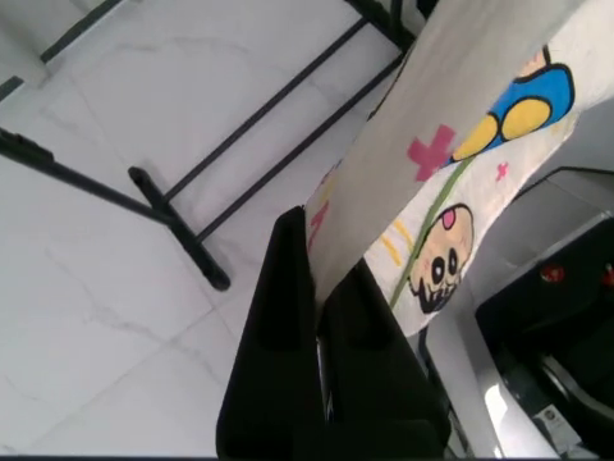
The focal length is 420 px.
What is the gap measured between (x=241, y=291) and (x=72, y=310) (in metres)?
0.46

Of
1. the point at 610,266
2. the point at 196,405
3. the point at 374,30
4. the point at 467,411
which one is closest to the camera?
the point at 467,411

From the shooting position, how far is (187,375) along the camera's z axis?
37.53 inches

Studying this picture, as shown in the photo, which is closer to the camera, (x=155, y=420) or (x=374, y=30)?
(x=155, y=420)

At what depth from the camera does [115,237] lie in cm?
104.8

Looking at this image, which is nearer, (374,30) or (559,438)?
(559,438)

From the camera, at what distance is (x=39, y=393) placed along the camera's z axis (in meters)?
0.99

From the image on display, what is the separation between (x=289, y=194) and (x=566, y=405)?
658mm

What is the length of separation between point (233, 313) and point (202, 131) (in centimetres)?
47.6

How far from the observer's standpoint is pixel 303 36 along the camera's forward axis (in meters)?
1.08

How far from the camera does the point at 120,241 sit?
3.426 ft

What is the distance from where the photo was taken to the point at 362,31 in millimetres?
1055

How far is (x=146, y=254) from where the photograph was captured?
3.371 feet

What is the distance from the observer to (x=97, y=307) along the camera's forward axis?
3.334 feet

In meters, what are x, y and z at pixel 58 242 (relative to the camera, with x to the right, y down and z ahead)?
(-0.676, 0.033, 1.069)

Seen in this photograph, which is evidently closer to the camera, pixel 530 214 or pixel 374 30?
pixel 530 214

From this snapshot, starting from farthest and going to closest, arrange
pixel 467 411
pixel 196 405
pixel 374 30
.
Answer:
pixel 374 30
pixel 196 405
pixel 467 411

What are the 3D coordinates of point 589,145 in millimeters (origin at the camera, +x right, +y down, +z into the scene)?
(599, -182, 934)

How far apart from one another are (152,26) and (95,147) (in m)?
0.39

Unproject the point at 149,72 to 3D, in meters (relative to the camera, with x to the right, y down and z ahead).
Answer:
(-0.443, -0.443, 1.126)

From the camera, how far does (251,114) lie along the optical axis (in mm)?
1057

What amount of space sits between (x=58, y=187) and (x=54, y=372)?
0.49 m

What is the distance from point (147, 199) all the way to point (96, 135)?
0.28 meters
